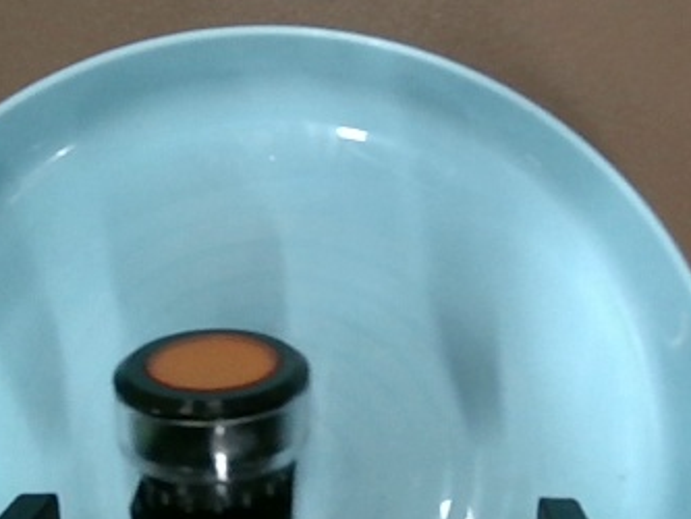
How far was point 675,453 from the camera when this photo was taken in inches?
6.63

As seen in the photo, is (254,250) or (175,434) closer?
(175,434)

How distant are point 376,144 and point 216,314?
4.9 centimetres

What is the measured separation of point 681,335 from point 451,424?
0.051 m

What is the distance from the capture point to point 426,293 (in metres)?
0.169

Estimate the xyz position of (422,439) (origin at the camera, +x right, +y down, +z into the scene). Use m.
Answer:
(0.016, 0.038, 0.174)

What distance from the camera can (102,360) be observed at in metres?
0.170

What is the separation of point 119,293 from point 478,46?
3.57 inches

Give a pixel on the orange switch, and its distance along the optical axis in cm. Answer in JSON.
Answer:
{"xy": [210, 447], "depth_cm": 13.5}

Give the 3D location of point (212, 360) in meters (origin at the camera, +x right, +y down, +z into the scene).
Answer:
(-0.024, 0.018, 0.146)

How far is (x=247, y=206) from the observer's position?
165 millimetres

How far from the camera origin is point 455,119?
15.8 cm

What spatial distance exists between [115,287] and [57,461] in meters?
0.040

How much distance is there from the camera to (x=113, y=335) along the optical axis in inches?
6.65

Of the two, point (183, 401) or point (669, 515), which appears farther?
point (669, 515)

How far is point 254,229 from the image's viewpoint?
0.544ft

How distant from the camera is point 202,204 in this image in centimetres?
16.5

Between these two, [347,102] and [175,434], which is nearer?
[175,434]

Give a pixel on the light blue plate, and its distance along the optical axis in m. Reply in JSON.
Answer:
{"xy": [550, 270], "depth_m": 0.167}
